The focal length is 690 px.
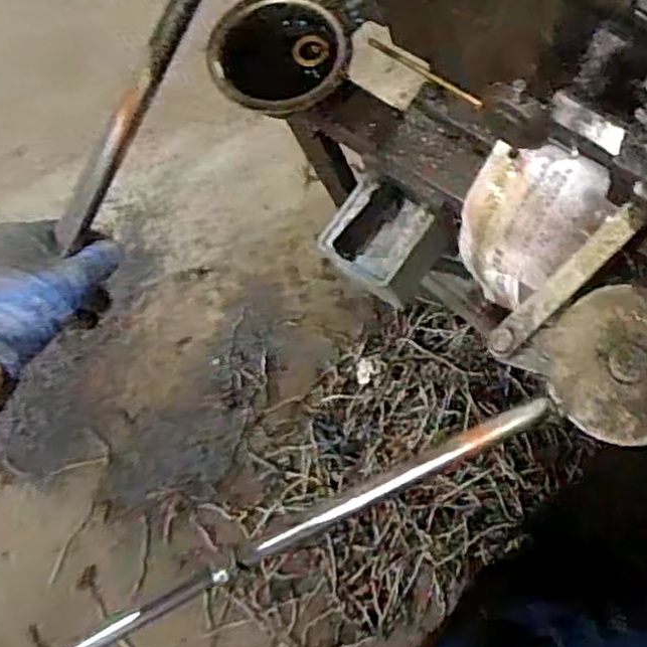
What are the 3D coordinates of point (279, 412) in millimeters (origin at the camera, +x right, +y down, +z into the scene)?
(-66, 161, 1386)

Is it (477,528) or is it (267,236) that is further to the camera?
(267,236)

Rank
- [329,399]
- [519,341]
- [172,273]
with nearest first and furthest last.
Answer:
1. [519,341]
2. [329,399]
3. [172,273]

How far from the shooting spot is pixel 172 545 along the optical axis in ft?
4.542

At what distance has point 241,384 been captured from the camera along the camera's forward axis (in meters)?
1.418

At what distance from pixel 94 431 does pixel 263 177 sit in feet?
2.160

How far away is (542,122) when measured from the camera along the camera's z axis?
51.0 cm

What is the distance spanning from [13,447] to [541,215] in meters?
1.147

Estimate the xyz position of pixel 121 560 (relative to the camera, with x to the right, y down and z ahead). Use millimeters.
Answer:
(-326, 408, 1385)

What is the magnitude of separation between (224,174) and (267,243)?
0.197 m

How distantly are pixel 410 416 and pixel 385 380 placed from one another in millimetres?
104

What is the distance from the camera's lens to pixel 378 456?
48.28 inches

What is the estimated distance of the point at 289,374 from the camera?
1.406 meters

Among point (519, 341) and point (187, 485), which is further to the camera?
point (187, 485)

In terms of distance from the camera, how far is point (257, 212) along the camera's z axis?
156.7 cm

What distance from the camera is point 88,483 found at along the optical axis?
1.456 meters

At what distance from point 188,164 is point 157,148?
0.069 m

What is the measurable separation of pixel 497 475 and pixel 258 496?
17.70 inches

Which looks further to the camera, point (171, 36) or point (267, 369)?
point (267, 369)

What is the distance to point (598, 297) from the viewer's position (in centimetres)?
41.7

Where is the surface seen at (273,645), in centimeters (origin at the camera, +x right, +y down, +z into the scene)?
(-6.4, 53.5, 127.3)

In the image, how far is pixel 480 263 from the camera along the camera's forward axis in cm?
69.9

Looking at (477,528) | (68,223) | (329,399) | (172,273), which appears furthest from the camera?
(172,273)
